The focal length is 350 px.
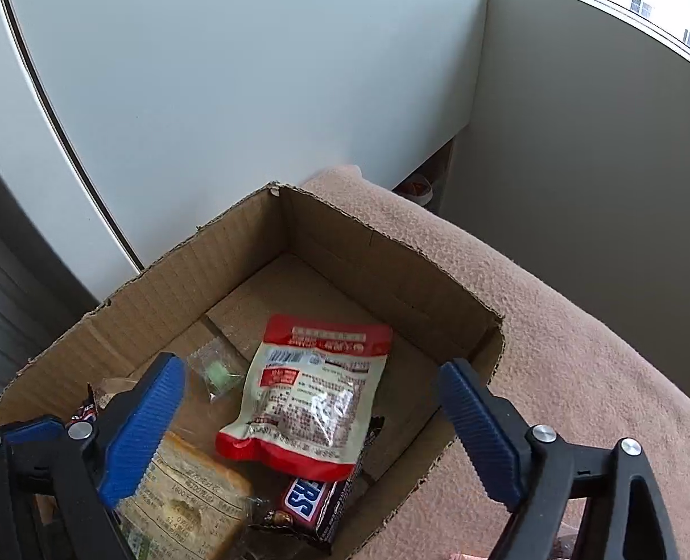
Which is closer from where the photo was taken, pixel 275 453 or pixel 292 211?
pixel 275 453

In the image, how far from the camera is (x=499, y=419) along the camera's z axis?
79 mm

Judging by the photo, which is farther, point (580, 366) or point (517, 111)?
point (517, 111)

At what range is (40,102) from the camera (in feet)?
0.339

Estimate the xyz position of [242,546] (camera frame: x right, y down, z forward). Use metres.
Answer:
(-0.042, 0.121, 0.119)

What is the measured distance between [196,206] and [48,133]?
12.7 centimetres

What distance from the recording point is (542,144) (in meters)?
0.524

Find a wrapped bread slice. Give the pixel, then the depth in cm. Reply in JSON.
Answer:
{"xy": [188, 513], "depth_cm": 11.4}

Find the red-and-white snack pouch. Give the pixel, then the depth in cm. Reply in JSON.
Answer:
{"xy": [313, 399], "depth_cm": 15.9}

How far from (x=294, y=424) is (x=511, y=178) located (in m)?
0.641

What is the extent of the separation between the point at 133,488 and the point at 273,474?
113mm

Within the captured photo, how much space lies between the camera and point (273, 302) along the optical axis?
8.86 inches

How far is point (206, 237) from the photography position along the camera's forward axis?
18.9cm

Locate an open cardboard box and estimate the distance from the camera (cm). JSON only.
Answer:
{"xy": [364, 245], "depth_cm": 19.6}

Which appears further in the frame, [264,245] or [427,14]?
[427,14]

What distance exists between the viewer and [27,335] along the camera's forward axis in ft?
0.864

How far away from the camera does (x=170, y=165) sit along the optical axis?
0.648 feet

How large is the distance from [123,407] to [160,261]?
11.8cm

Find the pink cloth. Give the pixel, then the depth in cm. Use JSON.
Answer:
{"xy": [591, 359], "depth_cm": 19.9}

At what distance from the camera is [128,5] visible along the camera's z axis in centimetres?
11.1

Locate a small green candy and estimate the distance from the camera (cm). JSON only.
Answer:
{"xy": [216, 376], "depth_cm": 19.4}

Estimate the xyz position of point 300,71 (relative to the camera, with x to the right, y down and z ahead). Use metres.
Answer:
(-0.032, -0.163, 0.238)
